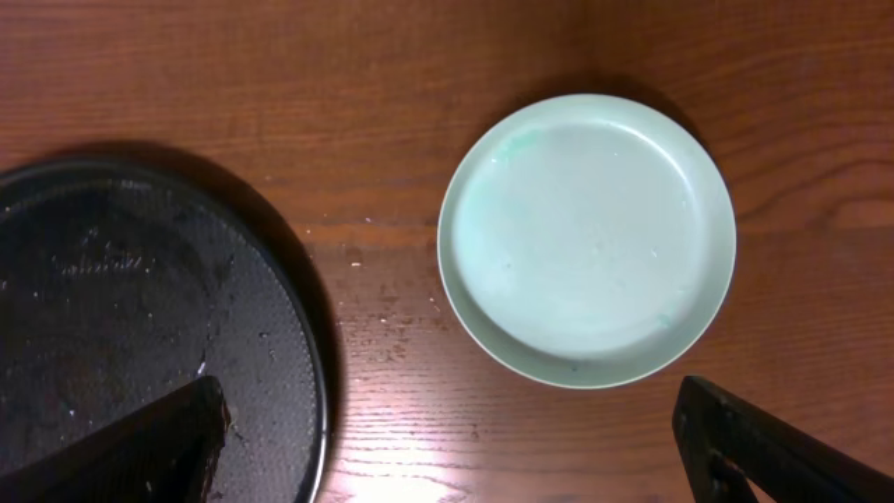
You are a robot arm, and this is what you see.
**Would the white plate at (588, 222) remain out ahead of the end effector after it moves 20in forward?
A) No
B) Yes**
A

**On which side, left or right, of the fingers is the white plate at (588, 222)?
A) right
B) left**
A

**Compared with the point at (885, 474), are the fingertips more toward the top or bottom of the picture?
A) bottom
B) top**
B

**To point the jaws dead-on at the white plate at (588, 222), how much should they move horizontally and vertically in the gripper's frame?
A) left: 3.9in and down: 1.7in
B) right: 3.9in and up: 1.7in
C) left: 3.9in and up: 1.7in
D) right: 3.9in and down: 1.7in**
D

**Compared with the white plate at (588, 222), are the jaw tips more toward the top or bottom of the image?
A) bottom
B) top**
A

